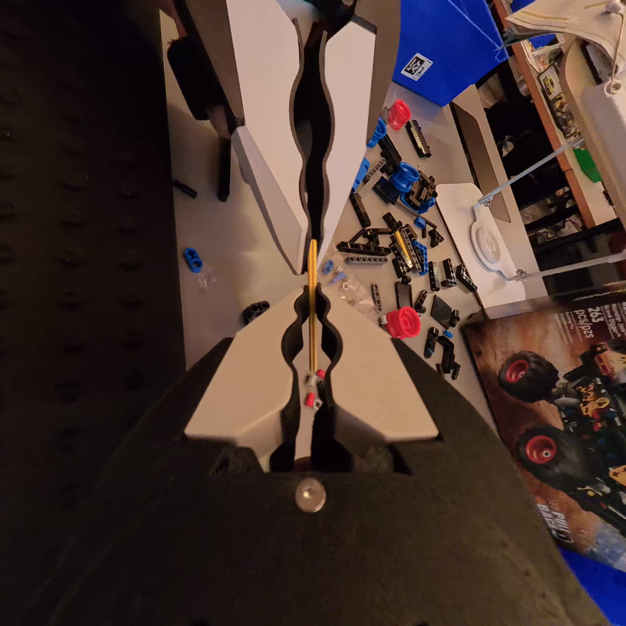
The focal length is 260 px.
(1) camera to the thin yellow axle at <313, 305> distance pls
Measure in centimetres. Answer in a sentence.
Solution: The depth of the thin yellow axle at <313, 305> is 13.2 cm.
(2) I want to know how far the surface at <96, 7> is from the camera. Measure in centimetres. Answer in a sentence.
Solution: Relative to the camera, the surface at <96, 7> sits at a depth of 17.1 cm.
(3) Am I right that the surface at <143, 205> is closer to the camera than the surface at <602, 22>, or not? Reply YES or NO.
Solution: YES
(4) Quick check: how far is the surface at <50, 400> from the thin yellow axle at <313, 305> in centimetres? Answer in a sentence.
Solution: The thin yellow axle at <313, 305> lies at a distance from the surface at <50, 400> of about 12.4 cm.
